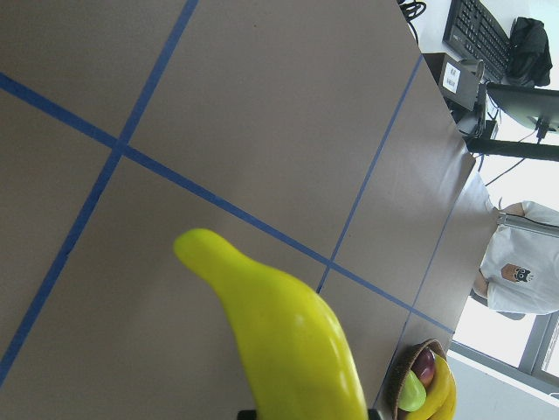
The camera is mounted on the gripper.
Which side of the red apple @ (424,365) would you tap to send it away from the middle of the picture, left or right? Left
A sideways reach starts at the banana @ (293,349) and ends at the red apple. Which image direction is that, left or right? Right
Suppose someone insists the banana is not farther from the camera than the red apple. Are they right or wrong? Right
